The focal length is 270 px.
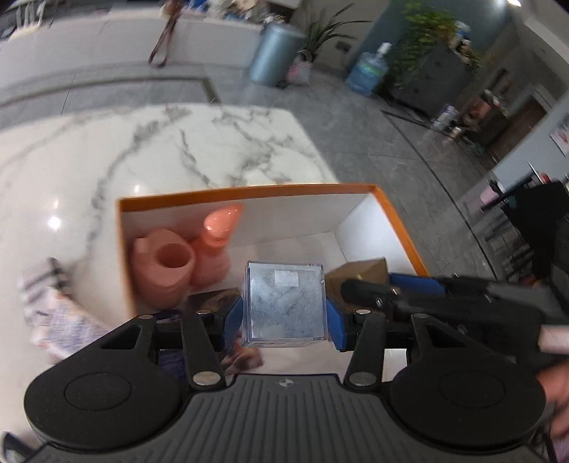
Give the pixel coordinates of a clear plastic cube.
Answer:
[283, 303]

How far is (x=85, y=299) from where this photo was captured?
210 millimetres

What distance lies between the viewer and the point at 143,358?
2.47 inches

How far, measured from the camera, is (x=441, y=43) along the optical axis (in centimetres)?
163.4

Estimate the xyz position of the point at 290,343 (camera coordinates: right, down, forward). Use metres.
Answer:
(0.002, 0.058, 0.138)

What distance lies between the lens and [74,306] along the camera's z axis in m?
0.175

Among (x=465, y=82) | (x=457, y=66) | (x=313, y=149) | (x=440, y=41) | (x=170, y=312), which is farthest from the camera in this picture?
(x=465, y=82)

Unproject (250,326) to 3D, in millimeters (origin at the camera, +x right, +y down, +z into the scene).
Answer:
(-18, 46, 133)

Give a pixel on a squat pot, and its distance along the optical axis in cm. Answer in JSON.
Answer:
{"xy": [165, 264], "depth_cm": 21.1}

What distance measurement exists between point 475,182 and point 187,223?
3262 mm

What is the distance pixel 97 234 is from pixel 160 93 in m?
1.102

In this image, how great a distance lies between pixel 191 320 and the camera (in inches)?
3.67

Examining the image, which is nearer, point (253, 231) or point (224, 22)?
point (253, 231)

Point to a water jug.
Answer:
(370, 71)

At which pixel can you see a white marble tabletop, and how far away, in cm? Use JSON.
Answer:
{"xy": [185, 150], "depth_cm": 36.9}

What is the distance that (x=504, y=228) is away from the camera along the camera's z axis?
190.7 centimetres

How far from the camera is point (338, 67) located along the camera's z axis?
79.70 inches

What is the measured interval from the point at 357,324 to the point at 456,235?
5.743ft

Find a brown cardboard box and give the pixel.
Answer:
[359, 276]

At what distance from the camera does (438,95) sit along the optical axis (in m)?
2.365

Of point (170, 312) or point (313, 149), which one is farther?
point (313, 149)

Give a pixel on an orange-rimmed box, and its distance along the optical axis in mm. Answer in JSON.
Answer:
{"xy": [249, 192], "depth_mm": 227}

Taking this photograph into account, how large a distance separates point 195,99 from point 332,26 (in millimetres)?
1146
